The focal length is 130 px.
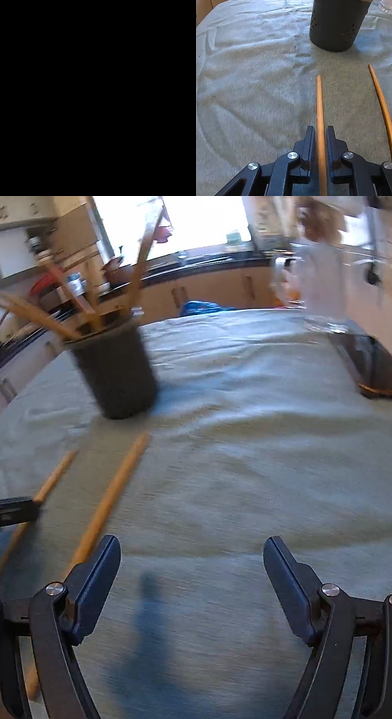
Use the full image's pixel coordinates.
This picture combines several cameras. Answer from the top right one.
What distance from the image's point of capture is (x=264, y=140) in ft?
0.417

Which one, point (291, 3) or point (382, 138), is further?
point (291, 3)

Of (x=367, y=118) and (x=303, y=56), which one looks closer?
(x=367, y=118)

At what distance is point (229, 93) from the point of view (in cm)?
15.5

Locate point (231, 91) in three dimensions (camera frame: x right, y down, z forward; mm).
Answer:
(-83, -8, 156)

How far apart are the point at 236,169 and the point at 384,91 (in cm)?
20.6

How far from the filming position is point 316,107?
141mm

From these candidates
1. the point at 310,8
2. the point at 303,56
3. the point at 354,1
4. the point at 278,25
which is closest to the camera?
the point at 354,1

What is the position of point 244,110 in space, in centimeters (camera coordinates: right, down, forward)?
(-5.9, 1.4, 14.4)

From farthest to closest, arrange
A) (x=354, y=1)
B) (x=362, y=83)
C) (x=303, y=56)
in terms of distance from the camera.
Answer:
(x=303, y=56), (x=362, y=83), (x=354, y=1)

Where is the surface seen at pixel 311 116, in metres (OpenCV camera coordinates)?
(0.019, 0.019, 0.137)

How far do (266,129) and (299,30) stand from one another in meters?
0.172

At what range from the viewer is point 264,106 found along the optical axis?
144mm

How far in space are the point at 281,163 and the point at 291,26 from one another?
0.223 m

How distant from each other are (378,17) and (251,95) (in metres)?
0.355

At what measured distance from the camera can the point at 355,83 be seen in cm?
15.2

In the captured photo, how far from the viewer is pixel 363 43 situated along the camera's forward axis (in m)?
0.189

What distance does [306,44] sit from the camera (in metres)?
0.189

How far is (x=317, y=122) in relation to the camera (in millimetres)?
132

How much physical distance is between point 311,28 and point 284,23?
2.97 inches

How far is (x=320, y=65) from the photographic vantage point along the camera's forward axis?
0.549ft

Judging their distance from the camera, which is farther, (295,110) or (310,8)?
(310,8)

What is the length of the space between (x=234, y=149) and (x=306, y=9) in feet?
0.974
